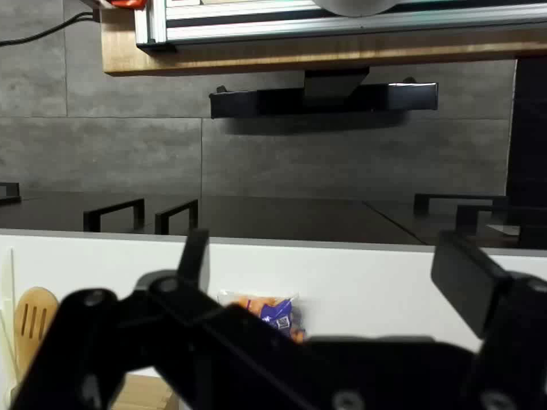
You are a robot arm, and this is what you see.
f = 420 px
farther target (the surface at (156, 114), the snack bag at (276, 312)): The surface at (156, 114)
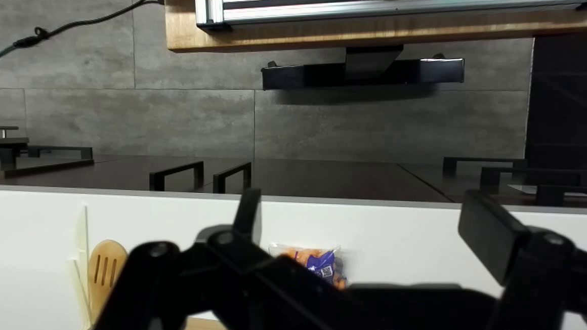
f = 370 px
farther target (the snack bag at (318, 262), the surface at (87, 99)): The surface at (87, 99)
